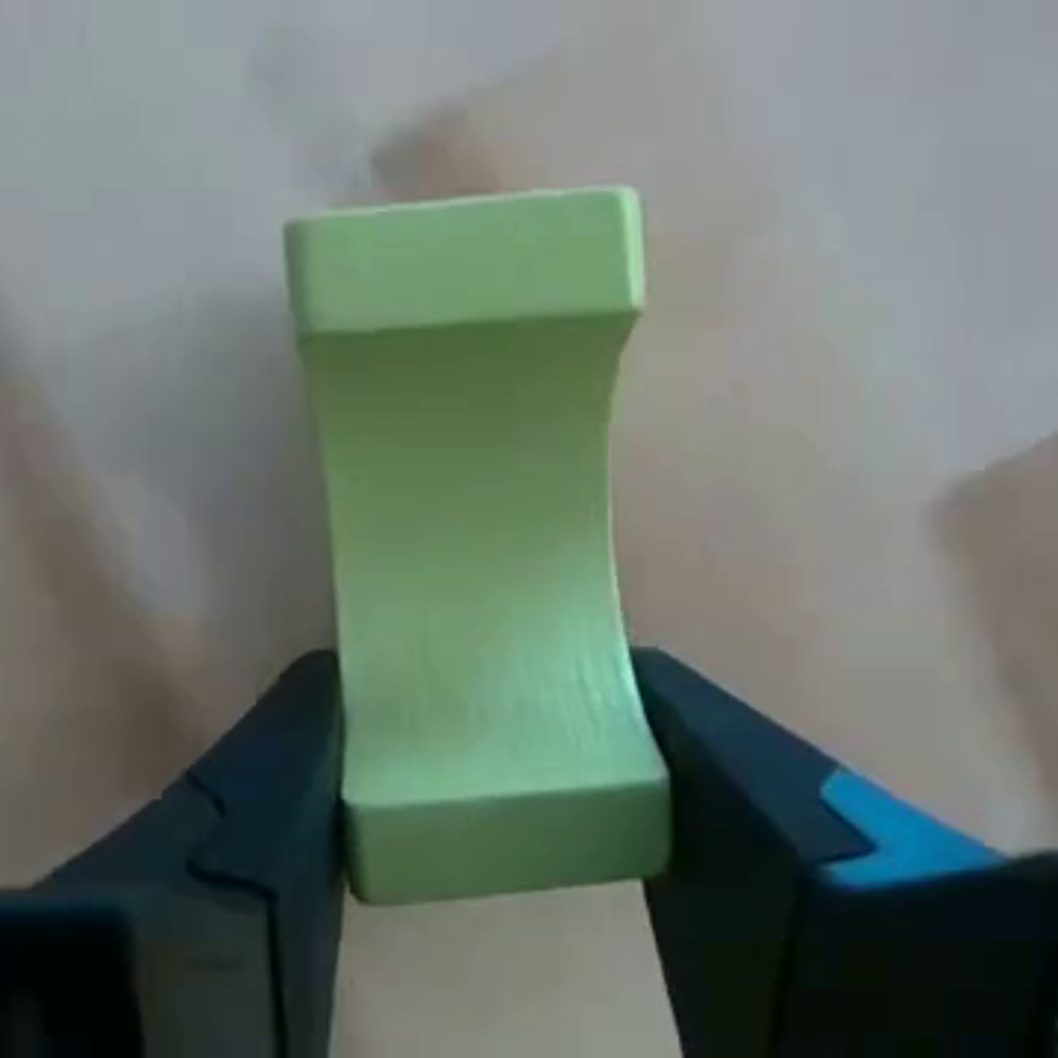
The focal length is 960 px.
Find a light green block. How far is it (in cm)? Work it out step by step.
Location: (468, 298)
Edges: (459, 200), (528, 887)
Span in the image = √((528 − 459)² + (887 − 200)²) = 690 px
Real span ≈ 5.9 cm
Distance = focal length × real span ÷ span in the image = 960 × 5.9 ÷ 690 = 8.2 cm
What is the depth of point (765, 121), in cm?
10.8
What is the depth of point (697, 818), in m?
0.078
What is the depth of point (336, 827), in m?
0.088
